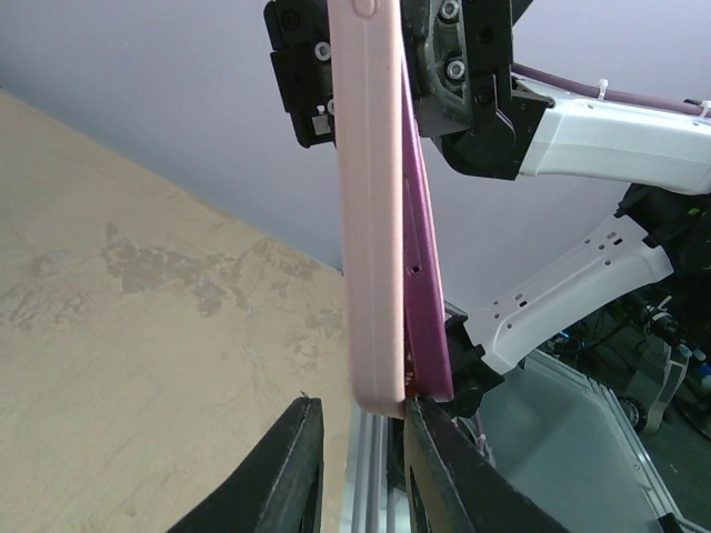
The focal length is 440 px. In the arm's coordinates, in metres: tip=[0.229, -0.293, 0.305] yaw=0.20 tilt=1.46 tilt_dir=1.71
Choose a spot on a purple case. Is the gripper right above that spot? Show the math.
Purple case: pixel (428, 350)
Spot straight below the gripper: (362, 421)
Error right in the picture: about 0.008 m
Error up in the picture: about 0.010 m
Picture right, in the arm's axes = (cos(yaw), sin(yaw)) = (cos(0.20), sin(0.20)) = (0.980, 0.199)
Picture up, in the arm's axes = (-sin(yaw), cos(yaw)) = (-0.199, 0.980)
Move = error right * picture right + error up * picture up = 0.008 * (0.980, 0.199) + 0.010 * (-0.199, 0.980) = (0.006, 0.011) m
Goal = tip + move = (0.229, -0.293) + (0.006, 0.011) = (0.235, -0.282) m
Distance to move = sqrt(0.006^2 + 0.011^2) = 0.013 m
Lined up (within 0.02 m)? 0.013 < 0.02, so yes
